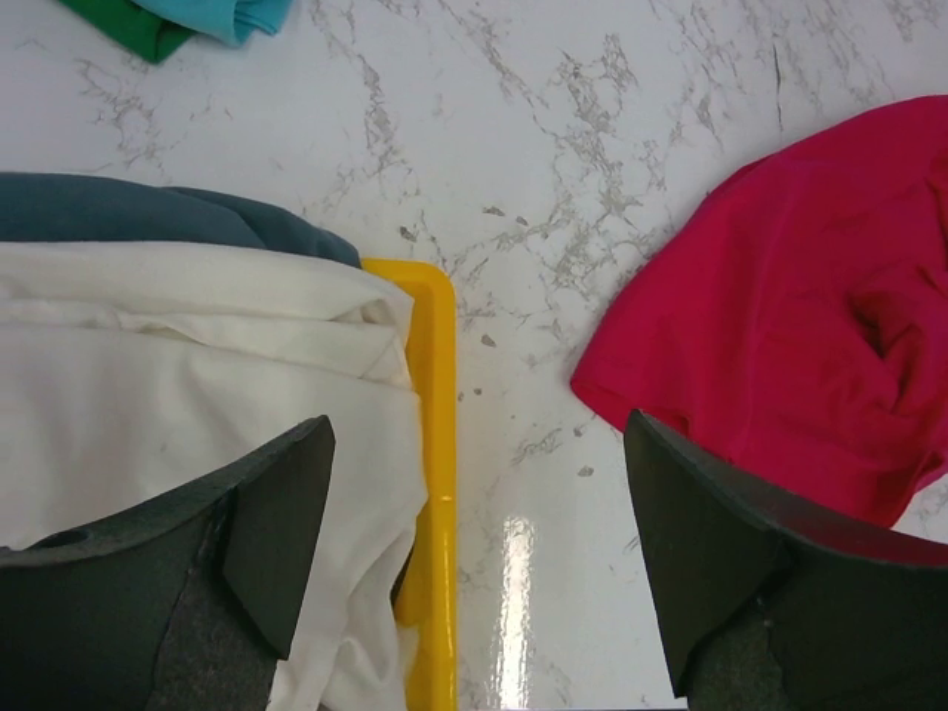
Hey, is the hand aimed at the yellow tray at x=433, y=445 to within about 2 in?

No

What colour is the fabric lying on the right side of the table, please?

Deep pinkish red

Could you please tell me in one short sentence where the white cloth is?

The white cloth is in the yellow container on the left.

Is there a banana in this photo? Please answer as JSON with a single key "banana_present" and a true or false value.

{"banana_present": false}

